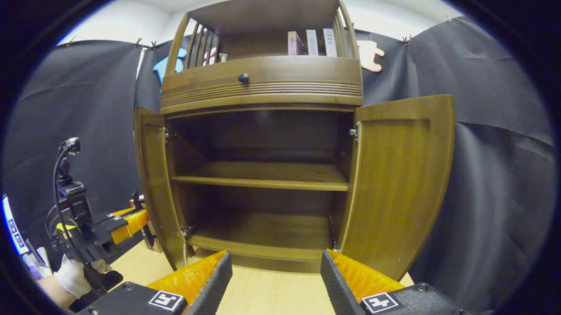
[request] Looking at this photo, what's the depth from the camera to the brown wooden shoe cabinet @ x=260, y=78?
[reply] 0.435 m
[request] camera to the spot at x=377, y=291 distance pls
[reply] 0.067 m
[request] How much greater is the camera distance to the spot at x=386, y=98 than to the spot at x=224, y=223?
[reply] 0.151 m
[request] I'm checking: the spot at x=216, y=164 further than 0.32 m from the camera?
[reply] yep
